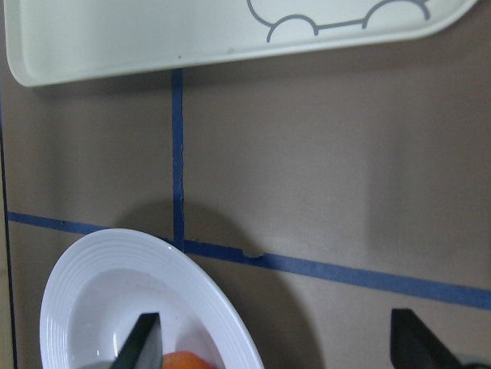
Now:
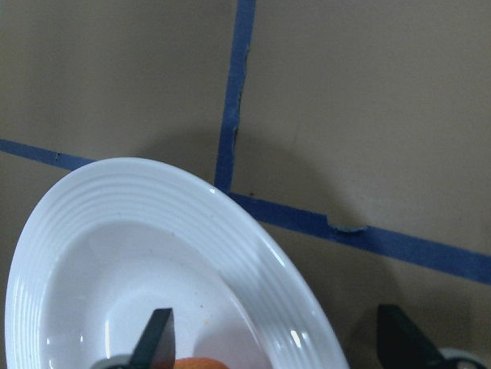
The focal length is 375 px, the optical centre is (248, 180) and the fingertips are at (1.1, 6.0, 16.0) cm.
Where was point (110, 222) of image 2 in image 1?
[108, 270]
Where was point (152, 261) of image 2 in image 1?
[140, 292]
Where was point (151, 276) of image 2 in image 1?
[141, 302]
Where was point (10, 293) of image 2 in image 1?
[43, 326]
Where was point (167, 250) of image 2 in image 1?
[148, 284]
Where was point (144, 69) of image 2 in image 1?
[116, 160]
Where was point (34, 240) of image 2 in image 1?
[57, 286]
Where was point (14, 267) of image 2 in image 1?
[44, 307]
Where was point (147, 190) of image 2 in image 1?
[129, 248]
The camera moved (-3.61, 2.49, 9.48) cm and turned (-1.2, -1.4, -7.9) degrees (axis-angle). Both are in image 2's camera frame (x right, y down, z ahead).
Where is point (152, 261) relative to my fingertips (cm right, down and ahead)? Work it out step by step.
In image 1: (140, 292)
Lens distortion: small
Corrected for the turn = (140, 292) rotated by (1.2, 1.4, 7.9) degrees = (137, 268)
Disparity in x = 137 - 152 = -15 px
Pixels from centre = 137 - 248 = -111 px
Depth = (focal length * move right - pixels from centre * move ahead) / disparity = (375 * (-3.61) - (-111) * 9.48) / (-15) = (-1353.75 - (-1052.28)) / (-15) = -301.47 / (-15) = 20.1 cm
Right of the camera = (x - centre x) * depth / focal length = (152 - 248) * 20.1 / 375 = -5.1 cm
Down from the camera = (y - centre y) * depth / focal length = (261 - 180) * 20.1 / 375 = 4.3 cm
Offset = (right, down, depth) - fingertips = (-5.1, 4.3, 20.1) - (1.1, 6.0, 16.0) = (-6.2, -1.7, 4.1) cm
Between the fingers? no
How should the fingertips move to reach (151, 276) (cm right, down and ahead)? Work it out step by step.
In image 1: (141, 302)
Lens distortion: small, but the parallax is too slight for a reliable depth
Depth ~ 19.7 cm
Right of the camera = (x - centre x) * depth / focal length = (151 - 248) * 19.7 / 375 = -5.1 cm
Down from the camera = (y - centre y) * depth / focal length = (276 - 180) * 19.7 / 375 = 5.0 cm
Offset = (right, down, depth) - fingertips = (-5.1, 5.0, 19.7) - (1.1, 6.0, 16.0) = (-6.2, -1.0, 3.7) cm
Between the fingers? no
